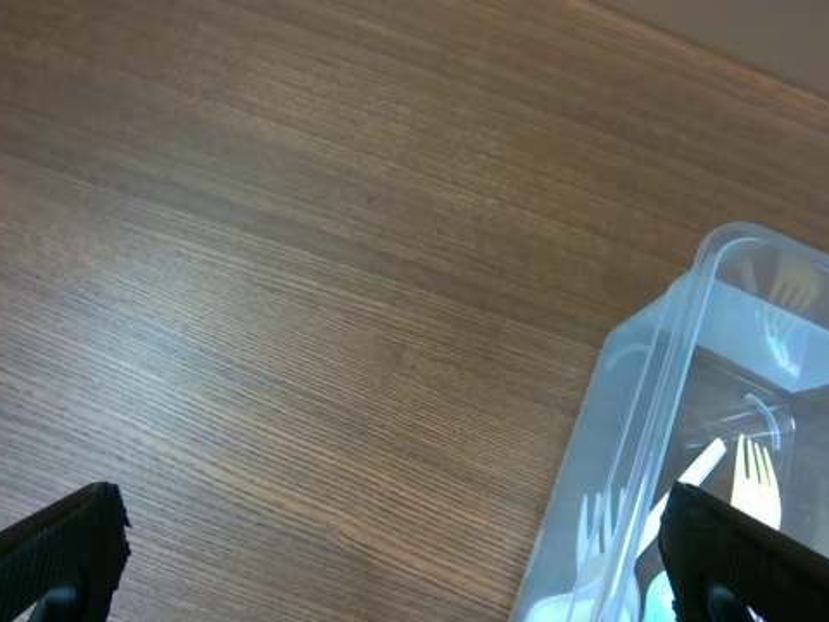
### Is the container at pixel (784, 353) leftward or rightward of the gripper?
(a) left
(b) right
(b) right

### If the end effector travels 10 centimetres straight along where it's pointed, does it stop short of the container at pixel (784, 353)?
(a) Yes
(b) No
(a) Yes

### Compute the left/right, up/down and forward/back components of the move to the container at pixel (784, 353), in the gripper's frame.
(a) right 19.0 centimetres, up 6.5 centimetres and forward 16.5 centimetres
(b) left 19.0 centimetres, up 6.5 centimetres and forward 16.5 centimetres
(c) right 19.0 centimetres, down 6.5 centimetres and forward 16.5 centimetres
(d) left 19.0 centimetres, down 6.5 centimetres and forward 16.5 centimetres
(c) right 19.0 centimetres, down 6.5 centimetres and forward 16.5 centimetres

